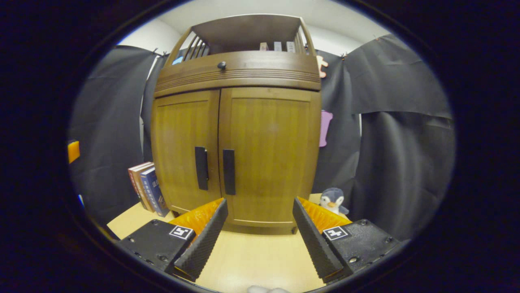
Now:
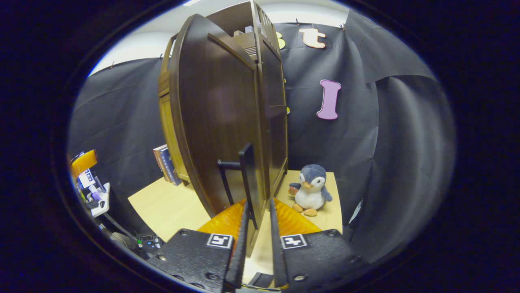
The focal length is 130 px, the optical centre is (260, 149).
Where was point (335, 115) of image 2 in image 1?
[325, 143]
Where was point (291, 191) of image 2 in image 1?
hidden
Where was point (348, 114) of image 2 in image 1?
[334, 142]
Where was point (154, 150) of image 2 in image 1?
[130, 171]
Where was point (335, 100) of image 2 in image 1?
[327, 129]
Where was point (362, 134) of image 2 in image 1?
[345, 158]
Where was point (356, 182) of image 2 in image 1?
hidden
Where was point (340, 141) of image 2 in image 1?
[326, 165]
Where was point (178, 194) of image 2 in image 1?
hidden
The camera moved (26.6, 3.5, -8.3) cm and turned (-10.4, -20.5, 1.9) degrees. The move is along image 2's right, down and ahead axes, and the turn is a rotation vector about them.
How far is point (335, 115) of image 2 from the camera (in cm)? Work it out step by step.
In image 1: (325, 143)
Lens distortion: too large to triangulate
Depth ≈ 72.1 cm
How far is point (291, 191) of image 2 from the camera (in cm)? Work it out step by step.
In image 1: hidden, so can't triangulate
Depth ≈ 52.1 cm
